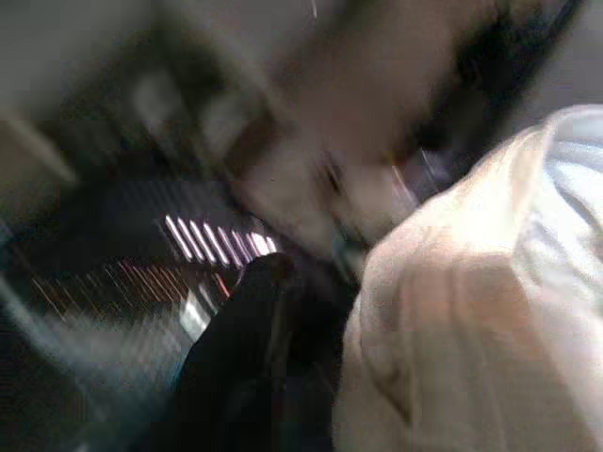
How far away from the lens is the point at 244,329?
0.07m

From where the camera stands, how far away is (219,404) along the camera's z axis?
5.6 cm

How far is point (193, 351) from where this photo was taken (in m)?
0.07

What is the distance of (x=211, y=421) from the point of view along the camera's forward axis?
5.3 centimetres

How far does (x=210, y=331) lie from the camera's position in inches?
2.78
